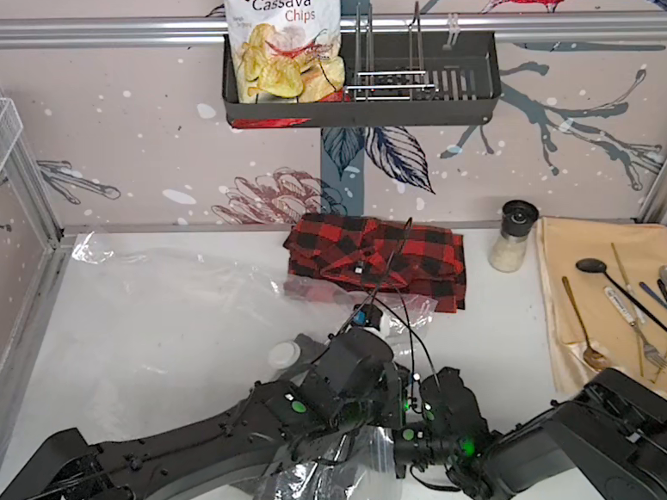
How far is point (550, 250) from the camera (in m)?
1.185
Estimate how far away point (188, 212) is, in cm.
126.8
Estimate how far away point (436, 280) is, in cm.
113.5
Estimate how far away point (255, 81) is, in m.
0.879
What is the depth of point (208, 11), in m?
0.963
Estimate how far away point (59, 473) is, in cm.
45.9
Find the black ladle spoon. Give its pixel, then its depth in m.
(590, 266), 1.163 m
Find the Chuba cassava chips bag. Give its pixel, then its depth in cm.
(286, 7), 82.7 cm
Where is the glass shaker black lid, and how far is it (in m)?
(511, 249), 1.137 m
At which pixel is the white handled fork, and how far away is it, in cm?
(620, 304), 109.4 cm
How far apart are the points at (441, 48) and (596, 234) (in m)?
0.501
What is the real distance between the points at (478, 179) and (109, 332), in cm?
75.2
